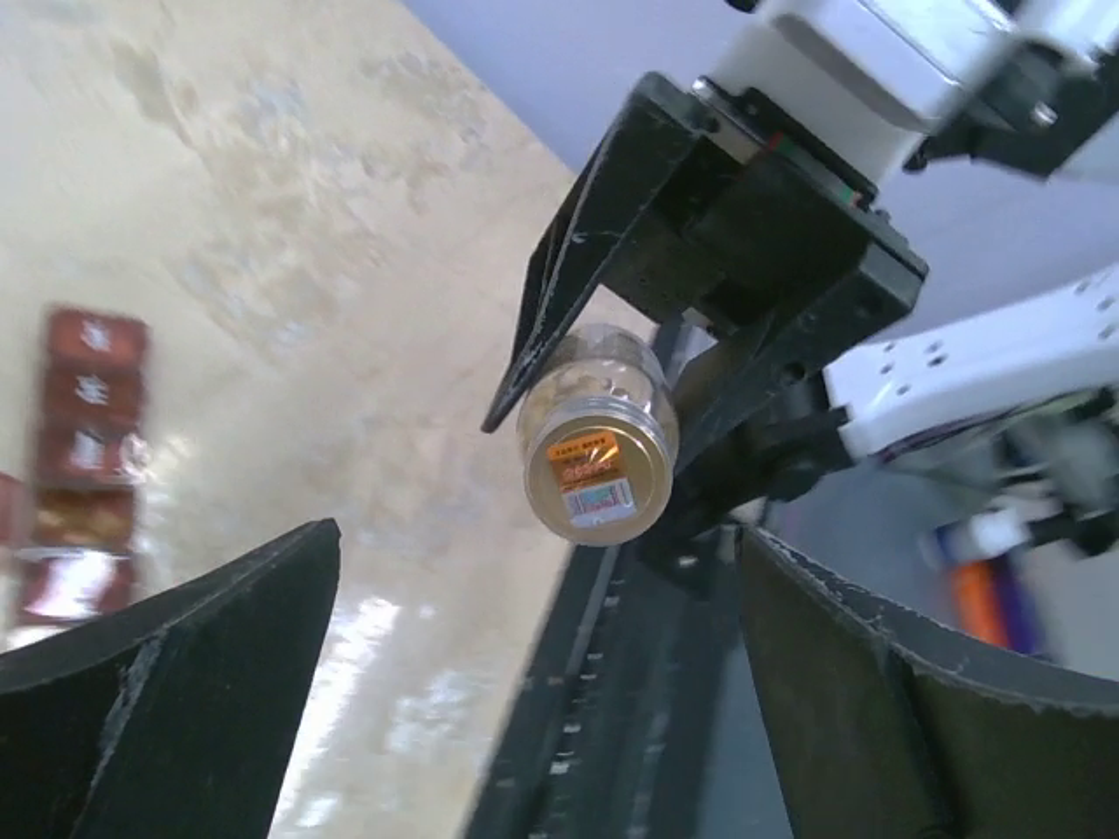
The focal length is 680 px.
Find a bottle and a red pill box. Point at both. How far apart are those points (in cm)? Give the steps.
Bottle: pixel (597, 420), depth ≈ 17.8 cm
Red pill box: pixel (83, 339), depth ≈ 30.5 cm
Difference across the image ≈ 23.1 cm
Depth difference = 30.5 - 17.8 = 12.7 cm
Total distance = √(difference across the image² + depth difference²) = √(23.1² + 12.7²) = 26.4 cm
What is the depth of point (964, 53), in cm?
13.8
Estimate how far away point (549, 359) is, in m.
0.23
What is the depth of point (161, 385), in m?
0.34
